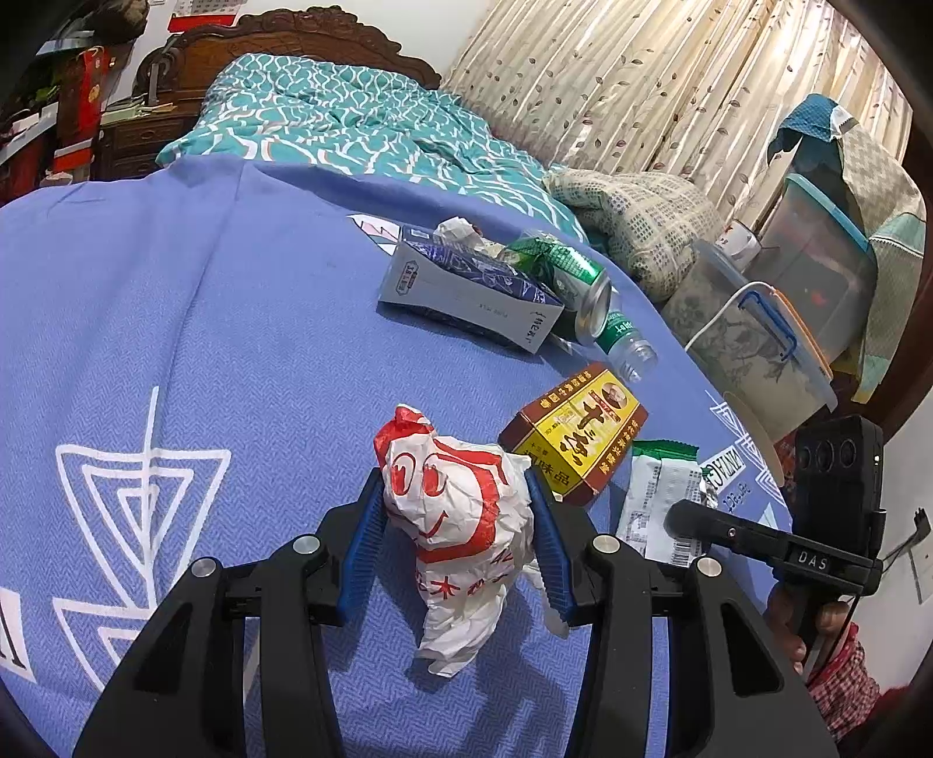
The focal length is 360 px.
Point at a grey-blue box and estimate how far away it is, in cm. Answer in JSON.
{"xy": [467, 288], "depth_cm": 22.3}
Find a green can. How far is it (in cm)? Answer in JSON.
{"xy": [572, 279], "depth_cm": 24.2}
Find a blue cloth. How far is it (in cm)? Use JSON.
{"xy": [175, 291], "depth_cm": 15.8}
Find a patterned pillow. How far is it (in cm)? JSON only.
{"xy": [636, 215], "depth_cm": 64.4}
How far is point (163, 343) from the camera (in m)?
0.13
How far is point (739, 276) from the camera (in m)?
0.51
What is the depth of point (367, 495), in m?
0.10
